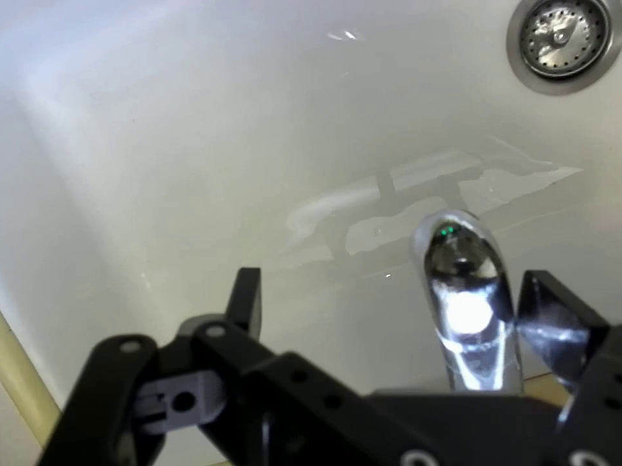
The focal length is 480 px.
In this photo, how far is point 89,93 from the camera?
0.52m

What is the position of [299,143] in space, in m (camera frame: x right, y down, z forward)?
(-0.013, -0.099, 0.522)

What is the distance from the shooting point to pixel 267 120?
1.696ft

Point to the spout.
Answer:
(472,318)

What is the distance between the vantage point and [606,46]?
48.1 cm

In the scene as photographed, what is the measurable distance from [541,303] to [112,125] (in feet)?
1.64

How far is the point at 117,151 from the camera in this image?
533 millimetres

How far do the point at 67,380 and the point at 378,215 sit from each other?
1.185 feet

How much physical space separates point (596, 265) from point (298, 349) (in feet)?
1.11

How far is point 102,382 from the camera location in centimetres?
9.5

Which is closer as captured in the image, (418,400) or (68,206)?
(418,400)

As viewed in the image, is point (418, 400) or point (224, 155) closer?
point (418, 400)

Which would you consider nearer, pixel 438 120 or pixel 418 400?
pixel 418 400

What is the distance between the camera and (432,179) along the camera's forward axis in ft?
1.72

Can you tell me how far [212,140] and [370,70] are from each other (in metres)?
0.18

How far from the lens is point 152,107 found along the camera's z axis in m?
0.52

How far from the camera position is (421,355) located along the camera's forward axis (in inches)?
22.12

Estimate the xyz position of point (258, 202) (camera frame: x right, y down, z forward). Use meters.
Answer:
(-0.061, -0.034, 0.542)
